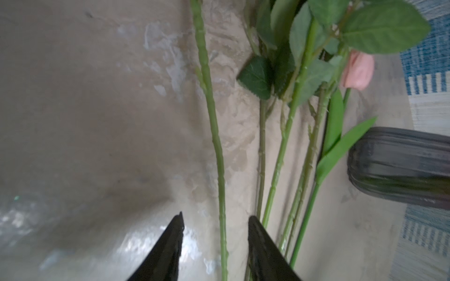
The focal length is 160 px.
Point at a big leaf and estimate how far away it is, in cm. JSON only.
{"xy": [255, 77], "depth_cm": 12.8}
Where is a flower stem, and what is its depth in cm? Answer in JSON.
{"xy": [199, 32], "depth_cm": 10.6}
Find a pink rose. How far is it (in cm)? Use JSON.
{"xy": [358, 71], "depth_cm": 18.1}
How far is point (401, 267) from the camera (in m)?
0.524
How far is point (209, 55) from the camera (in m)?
0.112
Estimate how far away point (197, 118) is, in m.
0.111
